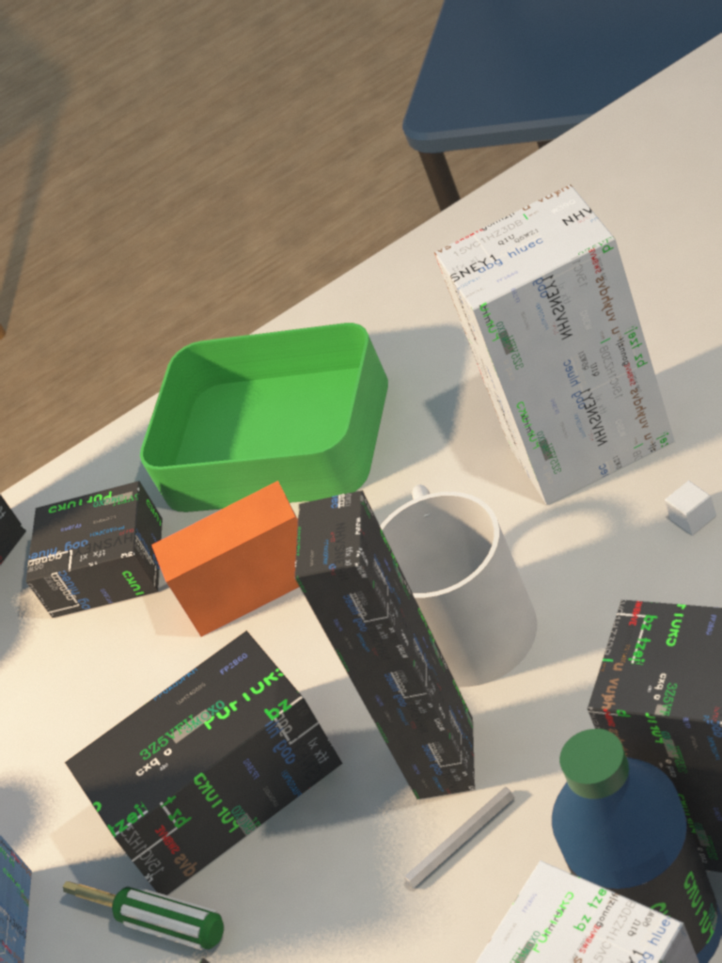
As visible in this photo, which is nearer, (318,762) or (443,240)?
(318,762)

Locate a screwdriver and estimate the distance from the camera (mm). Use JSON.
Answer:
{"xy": [158, 914], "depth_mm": 1032}

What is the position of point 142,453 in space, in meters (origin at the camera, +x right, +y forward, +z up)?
(-0.152, 1.264, 0.019)

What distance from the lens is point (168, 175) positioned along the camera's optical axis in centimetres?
304.0

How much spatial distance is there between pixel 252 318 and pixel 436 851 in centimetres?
176.7

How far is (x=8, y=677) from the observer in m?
1.226

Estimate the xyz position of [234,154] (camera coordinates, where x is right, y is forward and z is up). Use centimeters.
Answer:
(-21.0, 301.8, 54.4)

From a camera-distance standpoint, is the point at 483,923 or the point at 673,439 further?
the point at 673,439

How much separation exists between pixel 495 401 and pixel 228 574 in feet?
0.671

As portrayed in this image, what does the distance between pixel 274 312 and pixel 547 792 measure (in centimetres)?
174.5

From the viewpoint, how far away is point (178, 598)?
45.89 inches

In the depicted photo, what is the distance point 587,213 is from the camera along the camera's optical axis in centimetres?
107.5

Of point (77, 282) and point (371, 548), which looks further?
point (77, 282)

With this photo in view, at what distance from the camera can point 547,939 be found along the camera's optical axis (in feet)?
2.418

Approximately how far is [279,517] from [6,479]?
1.559 metres

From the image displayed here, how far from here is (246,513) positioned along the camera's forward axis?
1172 millimetres

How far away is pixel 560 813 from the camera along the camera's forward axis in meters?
0.864

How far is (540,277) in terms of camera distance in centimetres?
105.3
